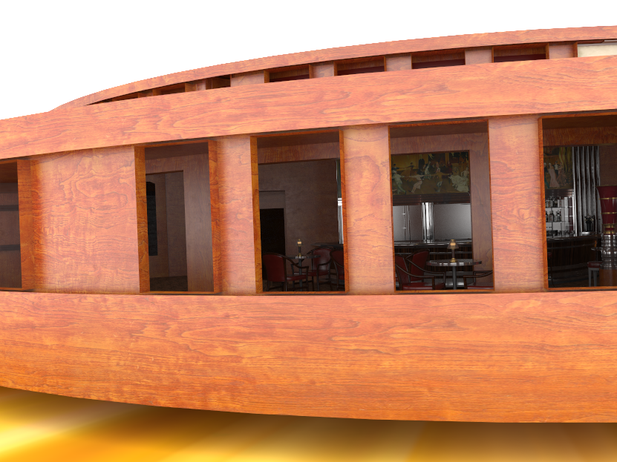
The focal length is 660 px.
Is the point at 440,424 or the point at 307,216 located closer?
the point at 440,424

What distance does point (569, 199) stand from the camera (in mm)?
17375

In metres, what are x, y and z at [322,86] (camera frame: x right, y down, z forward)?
(0.12, -1.26, 5.70)

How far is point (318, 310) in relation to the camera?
18.9ft

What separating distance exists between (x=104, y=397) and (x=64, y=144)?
2589 millimetres

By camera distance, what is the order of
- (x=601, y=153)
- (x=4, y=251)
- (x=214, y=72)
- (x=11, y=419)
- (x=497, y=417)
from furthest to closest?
(x=601, y=153) → (x=4, y=251) → (x=214, y=72) → (x=11, y=419) → (x=497, y=417)

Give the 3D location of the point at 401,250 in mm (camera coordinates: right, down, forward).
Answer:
(2119, 439, 14993)

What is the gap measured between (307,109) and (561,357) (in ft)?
9.76

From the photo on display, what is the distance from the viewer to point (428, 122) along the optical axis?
18.1 feet

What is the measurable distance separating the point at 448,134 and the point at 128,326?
4364mm

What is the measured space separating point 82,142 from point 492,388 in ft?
14.9

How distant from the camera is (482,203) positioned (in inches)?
315

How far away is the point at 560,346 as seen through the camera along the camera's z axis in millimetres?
5338

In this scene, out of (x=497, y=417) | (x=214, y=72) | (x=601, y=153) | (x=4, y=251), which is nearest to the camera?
(x=497, y=417)

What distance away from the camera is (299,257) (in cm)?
980

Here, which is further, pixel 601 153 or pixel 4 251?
pixel 601 153

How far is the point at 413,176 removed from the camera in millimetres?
17454

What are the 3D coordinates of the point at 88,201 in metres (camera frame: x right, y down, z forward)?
(-2.31, -0.31, 6.95)

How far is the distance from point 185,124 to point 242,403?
104 inches

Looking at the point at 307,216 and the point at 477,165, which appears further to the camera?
the point at 307,216

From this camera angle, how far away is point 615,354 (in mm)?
5277

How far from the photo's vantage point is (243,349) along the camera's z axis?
19.7ft

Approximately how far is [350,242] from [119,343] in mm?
2536
